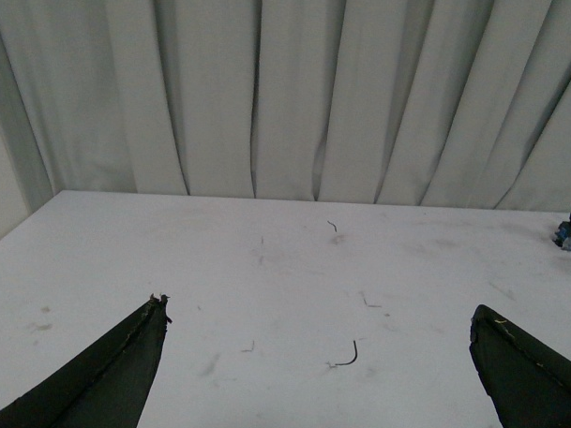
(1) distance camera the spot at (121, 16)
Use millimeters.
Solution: ~518 millimeters
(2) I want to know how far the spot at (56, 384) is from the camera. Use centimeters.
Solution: ~6.6 centimeters
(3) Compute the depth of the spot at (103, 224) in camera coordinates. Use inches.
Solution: ~24.0 inches
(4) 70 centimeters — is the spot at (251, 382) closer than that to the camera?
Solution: yes
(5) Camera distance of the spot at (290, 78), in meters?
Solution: ~0.571 meters
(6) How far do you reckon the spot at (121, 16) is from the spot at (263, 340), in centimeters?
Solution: ~47.5 centimeters
